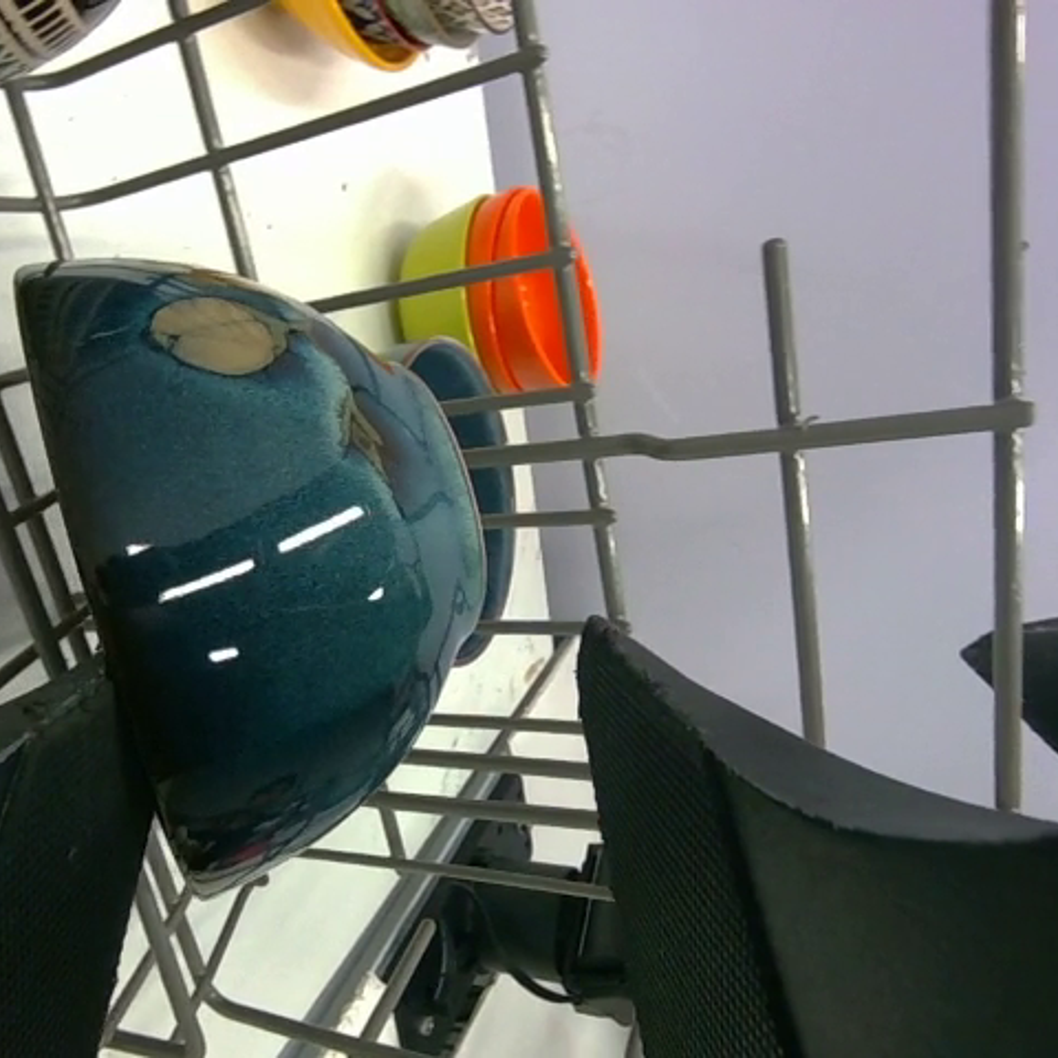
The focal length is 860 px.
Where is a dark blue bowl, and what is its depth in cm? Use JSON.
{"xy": [274, 523], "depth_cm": 12.1}
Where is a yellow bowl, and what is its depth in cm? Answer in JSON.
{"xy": [435, 314], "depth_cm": 44.6}
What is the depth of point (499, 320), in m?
0.428
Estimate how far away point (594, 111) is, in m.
0.623
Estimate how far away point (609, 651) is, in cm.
12.7
